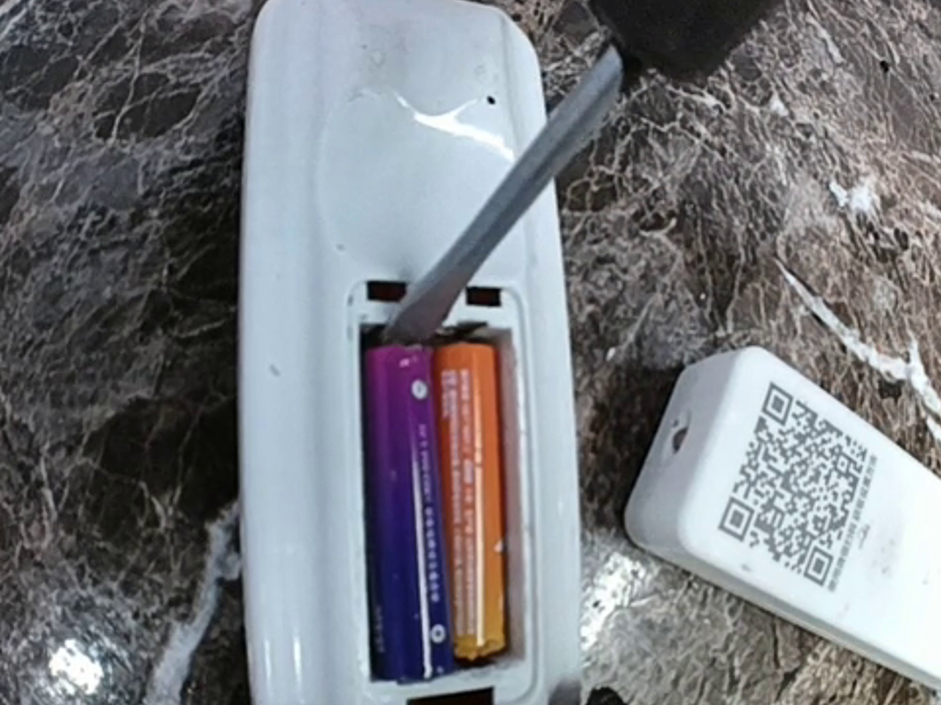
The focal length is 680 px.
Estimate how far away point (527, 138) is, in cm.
9.7
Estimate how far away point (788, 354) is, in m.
0.122
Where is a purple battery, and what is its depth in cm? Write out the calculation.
Position in the image: (411, 623)
Endpoints: (395, 346), (414, 679)
Apparent size = √((414 - 395)² + (679 - 346)²) = 334 px
Real size ≈ 4.2 cm
Distance from the camera = focal length × real size / apparent size = 680 × 4.2 / 334 = 8.6 cm
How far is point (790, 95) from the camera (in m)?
0.134
